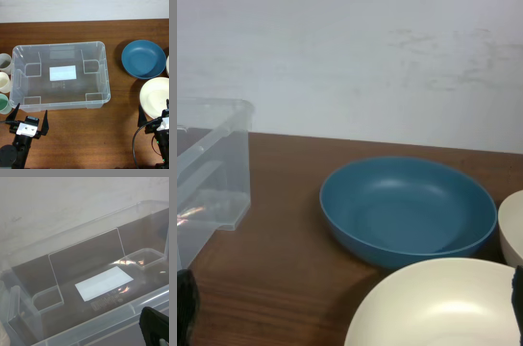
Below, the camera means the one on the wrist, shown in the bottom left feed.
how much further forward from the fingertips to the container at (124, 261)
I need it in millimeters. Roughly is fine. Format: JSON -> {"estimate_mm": 307}
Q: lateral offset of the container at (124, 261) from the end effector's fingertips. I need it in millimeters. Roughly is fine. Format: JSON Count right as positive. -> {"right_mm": 153}
